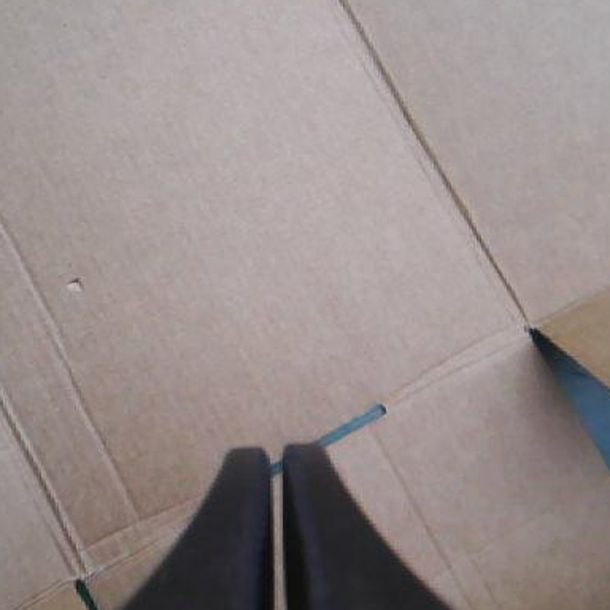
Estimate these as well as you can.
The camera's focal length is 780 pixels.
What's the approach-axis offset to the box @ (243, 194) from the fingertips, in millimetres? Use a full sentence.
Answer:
In the gripper's forward direction, the gap from the tips to the box @ (243, 194) measures 179 millimetres.
